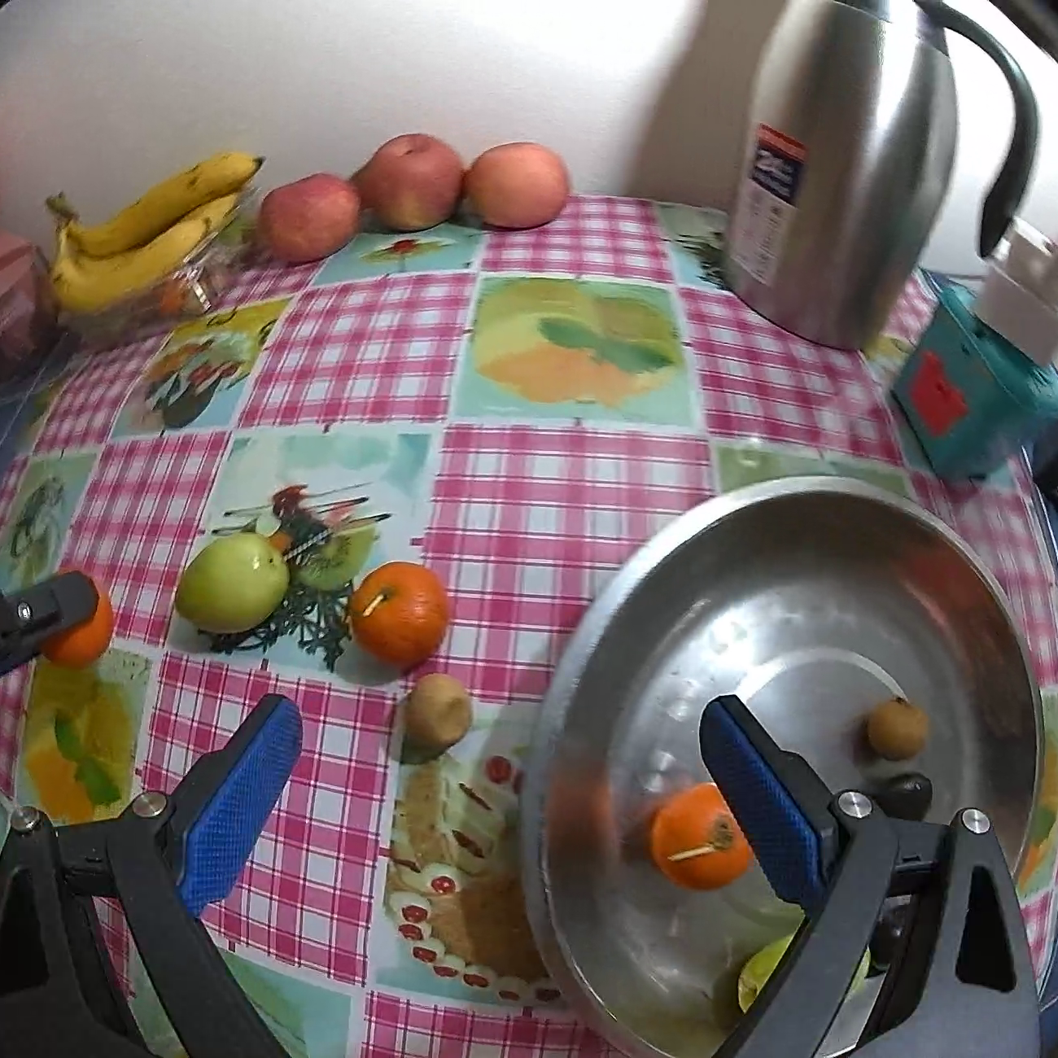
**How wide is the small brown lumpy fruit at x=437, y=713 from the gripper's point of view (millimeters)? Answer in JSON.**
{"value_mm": 23}

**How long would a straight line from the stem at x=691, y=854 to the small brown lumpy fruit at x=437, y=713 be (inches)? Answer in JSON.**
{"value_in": 4}

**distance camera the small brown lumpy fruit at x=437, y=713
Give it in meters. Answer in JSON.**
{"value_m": 0.16}

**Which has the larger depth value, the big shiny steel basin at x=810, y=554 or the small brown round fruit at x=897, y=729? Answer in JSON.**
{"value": "big shiny steel basin"}

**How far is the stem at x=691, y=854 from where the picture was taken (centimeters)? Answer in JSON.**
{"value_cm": 12}

